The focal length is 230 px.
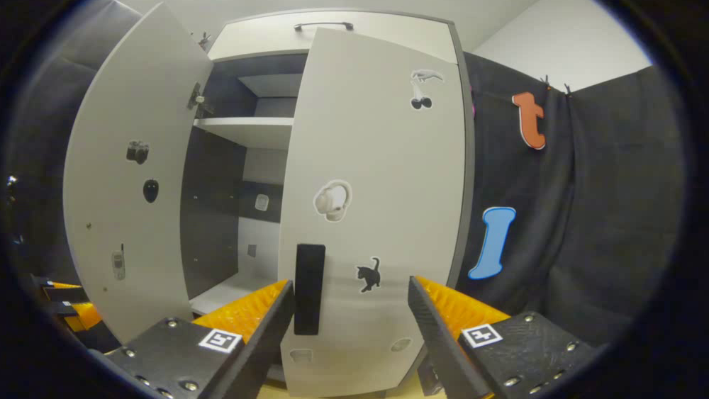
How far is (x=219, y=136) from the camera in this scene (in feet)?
1.455

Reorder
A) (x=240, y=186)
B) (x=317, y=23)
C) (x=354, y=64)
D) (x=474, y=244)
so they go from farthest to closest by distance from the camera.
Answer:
1. (x=474, y=244)
2. (x=240, y=186)
3. (x=317, y=23)
4. (x=354, y=64)

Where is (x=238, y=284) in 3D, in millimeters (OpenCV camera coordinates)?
(-323, 278, 544)

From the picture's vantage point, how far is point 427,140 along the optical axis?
29.6 cm

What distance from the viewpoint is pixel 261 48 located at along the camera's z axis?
313 mm

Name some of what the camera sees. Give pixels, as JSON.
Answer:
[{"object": "tall light-grey cabinet", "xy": [325, 33]}]

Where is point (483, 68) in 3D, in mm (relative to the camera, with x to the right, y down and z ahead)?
(510, -566, 643)

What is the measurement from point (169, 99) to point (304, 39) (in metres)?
0.270

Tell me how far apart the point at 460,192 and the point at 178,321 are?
0.350 meters

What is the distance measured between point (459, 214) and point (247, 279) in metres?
0.607

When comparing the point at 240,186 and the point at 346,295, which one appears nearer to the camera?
the point at 346,295

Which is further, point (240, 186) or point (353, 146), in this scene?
point (240, 186)

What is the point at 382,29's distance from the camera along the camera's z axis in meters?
0.317

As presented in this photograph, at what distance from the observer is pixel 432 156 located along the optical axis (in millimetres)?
299

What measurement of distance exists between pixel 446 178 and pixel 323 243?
0.644ft

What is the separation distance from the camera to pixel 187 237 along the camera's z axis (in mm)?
371

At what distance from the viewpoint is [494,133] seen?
2.132 ft

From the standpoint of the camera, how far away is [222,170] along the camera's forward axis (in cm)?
48.7
